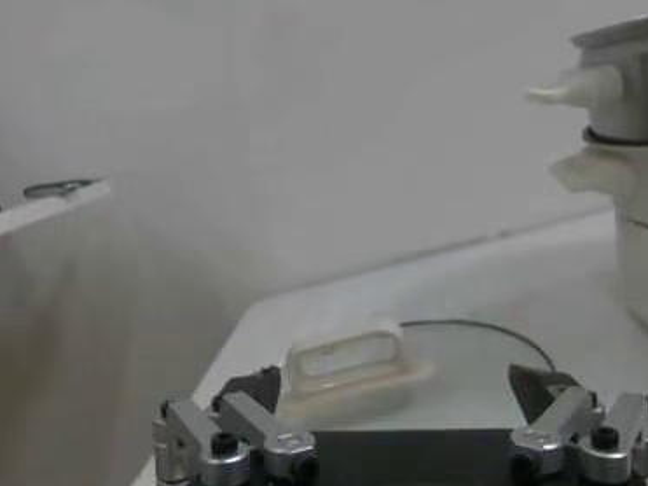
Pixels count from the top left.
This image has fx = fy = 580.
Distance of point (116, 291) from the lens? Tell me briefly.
The depth of point (116, 291) is 844 mm.
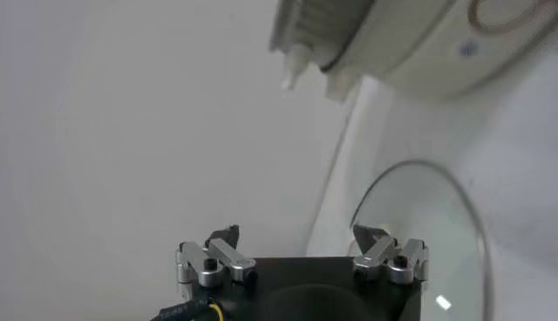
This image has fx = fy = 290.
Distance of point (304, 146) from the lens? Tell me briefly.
The depth of point (304, 146) is 684 mm.
